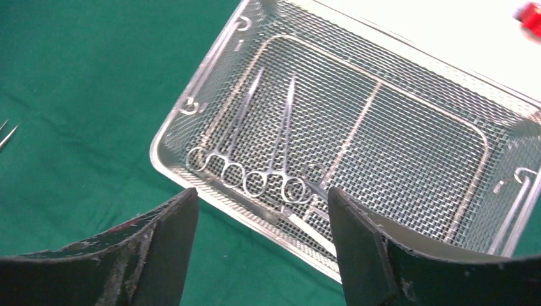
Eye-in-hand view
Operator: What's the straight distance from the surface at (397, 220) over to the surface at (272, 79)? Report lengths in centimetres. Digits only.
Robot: 23.2
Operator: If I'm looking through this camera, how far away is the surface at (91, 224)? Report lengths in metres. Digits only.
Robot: 0.341
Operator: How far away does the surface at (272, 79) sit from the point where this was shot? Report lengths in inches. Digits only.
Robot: 14.2
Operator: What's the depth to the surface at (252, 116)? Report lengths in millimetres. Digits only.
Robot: 351
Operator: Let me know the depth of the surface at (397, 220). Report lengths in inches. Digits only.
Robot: 12.7
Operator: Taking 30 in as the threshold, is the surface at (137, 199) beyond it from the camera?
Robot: nope
